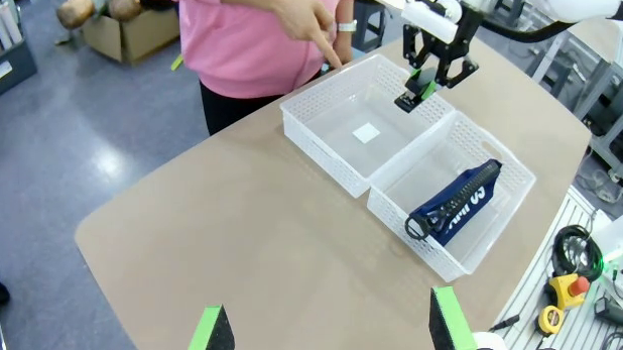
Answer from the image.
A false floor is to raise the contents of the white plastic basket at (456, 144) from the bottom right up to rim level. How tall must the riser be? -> 7.1cm
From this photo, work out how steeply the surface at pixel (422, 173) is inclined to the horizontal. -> 1°
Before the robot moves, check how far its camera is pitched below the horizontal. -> 54°
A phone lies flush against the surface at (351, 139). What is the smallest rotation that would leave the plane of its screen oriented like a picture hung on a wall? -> 89°
